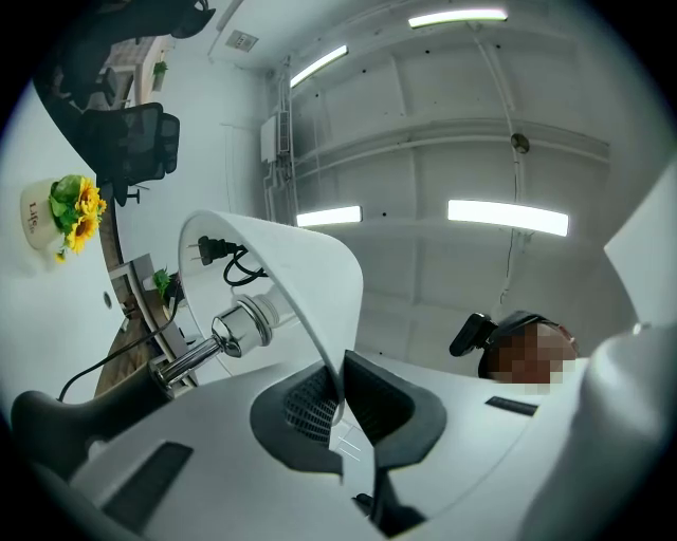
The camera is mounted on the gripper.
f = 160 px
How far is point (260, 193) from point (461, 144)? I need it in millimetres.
3703 millimetres
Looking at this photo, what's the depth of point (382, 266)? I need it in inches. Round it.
112 inches
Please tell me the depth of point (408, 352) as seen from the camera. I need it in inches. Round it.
116 inches
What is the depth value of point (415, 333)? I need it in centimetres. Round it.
279 centimetres
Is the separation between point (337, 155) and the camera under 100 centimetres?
no
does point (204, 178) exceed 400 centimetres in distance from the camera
no
